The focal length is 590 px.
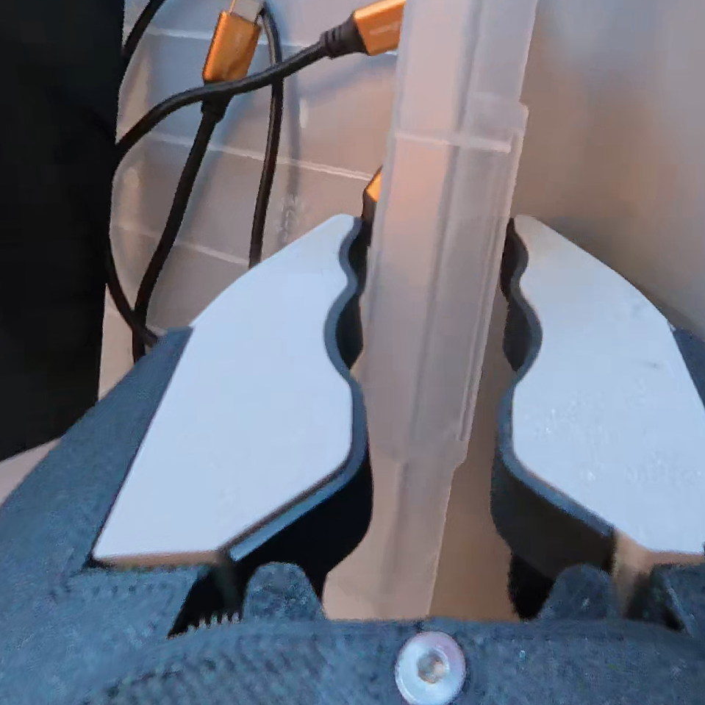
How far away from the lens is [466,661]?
0.178 feet

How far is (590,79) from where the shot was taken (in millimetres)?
124

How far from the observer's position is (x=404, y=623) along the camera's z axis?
0.06 meters

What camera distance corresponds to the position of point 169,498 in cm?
7.5

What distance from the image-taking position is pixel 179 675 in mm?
57

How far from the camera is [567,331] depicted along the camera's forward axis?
0.09 metres

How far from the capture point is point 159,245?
203 millimetres
